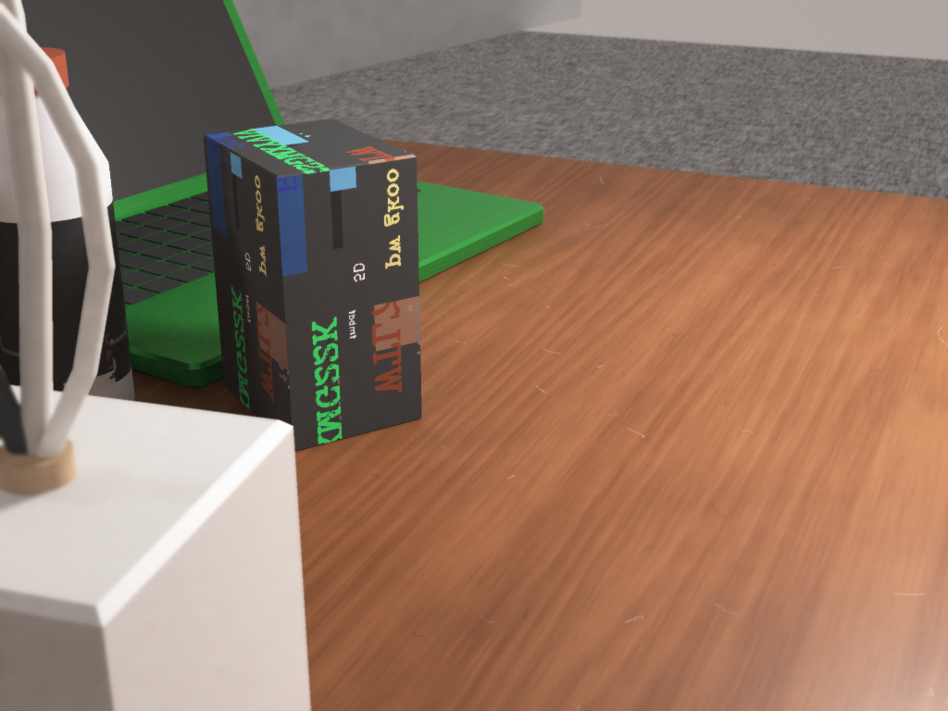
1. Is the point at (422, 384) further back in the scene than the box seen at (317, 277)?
yes
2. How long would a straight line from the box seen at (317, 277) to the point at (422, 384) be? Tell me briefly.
approx 0.101m
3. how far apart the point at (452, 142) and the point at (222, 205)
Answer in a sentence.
The distance is about 3.017m.
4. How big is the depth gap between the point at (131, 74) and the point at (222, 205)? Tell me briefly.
Around 0.277m, I think.
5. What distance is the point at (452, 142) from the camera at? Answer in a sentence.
It's about 3.525m away.
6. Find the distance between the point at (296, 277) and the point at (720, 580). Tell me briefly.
approx 0.195m
